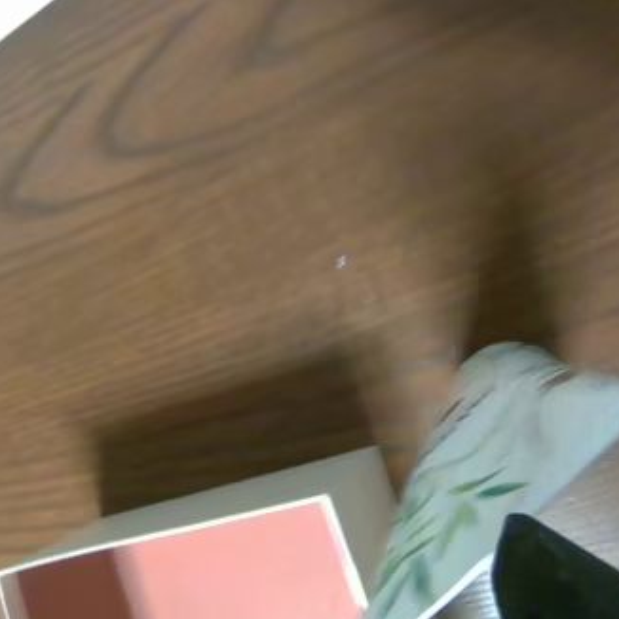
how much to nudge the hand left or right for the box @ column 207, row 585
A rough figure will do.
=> 14mm left
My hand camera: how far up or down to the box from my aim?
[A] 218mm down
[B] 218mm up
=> [A]
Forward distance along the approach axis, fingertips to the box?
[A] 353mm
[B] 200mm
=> [B]
